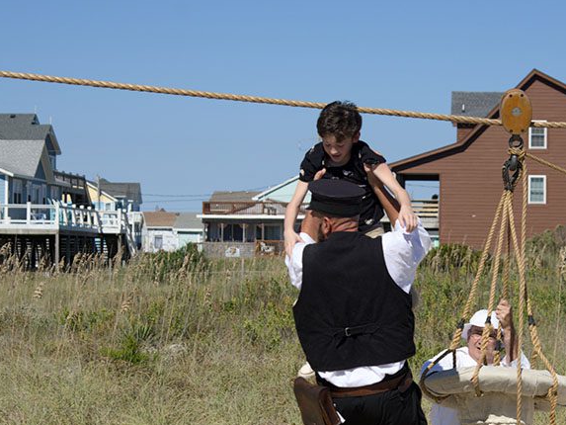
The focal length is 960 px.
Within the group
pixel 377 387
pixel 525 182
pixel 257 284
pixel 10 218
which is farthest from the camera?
pixel 10 218

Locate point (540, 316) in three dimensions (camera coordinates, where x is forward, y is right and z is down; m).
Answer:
(11.40, 3.11, 1.26)

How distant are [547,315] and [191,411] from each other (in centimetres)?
567

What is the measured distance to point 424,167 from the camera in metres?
38.5

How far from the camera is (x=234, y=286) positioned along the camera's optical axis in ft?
40.8

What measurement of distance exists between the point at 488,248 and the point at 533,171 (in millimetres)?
34216

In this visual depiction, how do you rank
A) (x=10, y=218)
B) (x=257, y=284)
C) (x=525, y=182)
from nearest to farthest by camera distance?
(x=525, y=182) → (x=257, y=284) → (x=10, y=218)

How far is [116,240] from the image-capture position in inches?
1756

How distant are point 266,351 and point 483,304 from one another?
10.7ft

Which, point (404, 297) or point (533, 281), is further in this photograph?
point (533, 281)

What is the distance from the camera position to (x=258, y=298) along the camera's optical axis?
39.3 feet

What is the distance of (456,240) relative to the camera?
36312mm

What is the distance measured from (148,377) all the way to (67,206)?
95.2ft

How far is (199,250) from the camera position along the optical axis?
594 inches

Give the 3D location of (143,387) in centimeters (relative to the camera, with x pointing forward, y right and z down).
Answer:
(796, -114, 145)

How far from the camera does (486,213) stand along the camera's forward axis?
38.1 m

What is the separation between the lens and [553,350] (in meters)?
9.56

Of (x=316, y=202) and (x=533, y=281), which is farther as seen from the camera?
(x=533, y=281)

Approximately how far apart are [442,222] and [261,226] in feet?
81.2

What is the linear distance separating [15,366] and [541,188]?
3188 centimetres

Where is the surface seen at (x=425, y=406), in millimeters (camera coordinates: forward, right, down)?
(7535, 1127, 1538)

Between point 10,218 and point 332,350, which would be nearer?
point 332,350

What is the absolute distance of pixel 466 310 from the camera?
415cm
